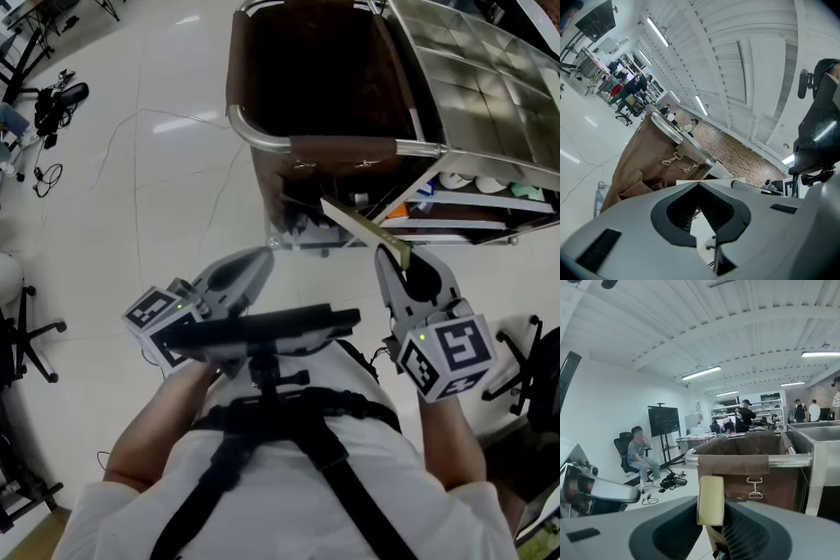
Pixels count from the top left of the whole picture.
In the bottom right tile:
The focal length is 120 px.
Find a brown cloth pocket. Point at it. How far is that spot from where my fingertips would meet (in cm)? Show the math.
Where the fingertips would meet: pixel (704, 493), depth ~ 10.7 cm
Brown cloth pocket: pixel (745, 465), depth ~ 22.8 cm
Ahead = object depth - fingertip depth = 22.8 - 10.7 = 12.1 cm
Right of the fingertips ~ 7.2 cm
Down from the fingertips ~ 0.3 cm
Distance = sqrt(ahead**2 + right**2 + down**2) = sqrt(12.1**2 + 7.2**2 + 0.3**2) = 14.1 cm
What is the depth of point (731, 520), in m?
0.084
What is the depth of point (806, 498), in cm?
18.4
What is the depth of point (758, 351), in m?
2.796
